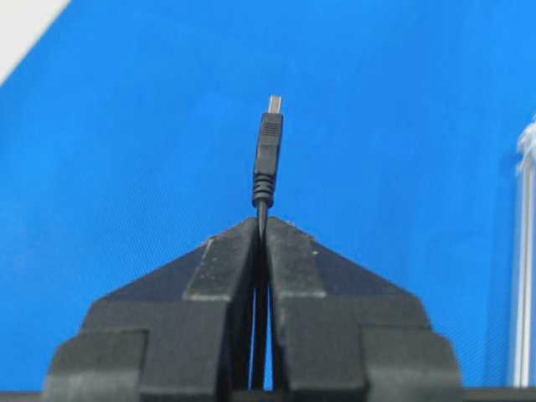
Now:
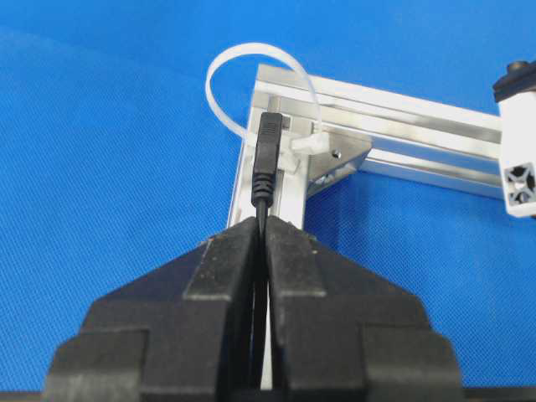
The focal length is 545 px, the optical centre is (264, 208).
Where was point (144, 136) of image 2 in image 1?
[434, 162]
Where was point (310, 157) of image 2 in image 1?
out of view
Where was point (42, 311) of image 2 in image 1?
hidden
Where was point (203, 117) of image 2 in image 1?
[483, 149]
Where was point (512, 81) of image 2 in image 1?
out of view
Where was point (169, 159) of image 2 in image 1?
[459, 185]
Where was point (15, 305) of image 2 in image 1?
hidden
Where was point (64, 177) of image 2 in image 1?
[371, 194]
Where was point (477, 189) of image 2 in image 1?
out of view
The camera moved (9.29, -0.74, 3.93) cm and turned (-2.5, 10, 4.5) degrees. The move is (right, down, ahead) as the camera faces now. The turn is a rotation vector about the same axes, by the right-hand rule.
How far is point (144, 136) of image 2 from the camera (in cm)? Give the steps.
Same point in image 1: (434, 162)
Lens distortion: small
Corrected for the turn = (434, 162) rotated by (2.5, -10, -4.5) degrees = (330, 131)
Parallax in x = 330 - 144 = 186 px
Pixels from centre = 330 - 264 = 66 px
Depth = (focal length * move right - pixels from centre * move ahead) / parallax = (545 * 9.29 - 66 * 3.93) / 186 = (5063.05 - 259.38) / 186 = 4803.67 / 186 = 25.8 cm
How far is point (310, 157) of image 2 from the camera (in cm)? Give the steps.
Same point in image 1: out of view, so can't triangulate
Depth ≈ 23.3 cm
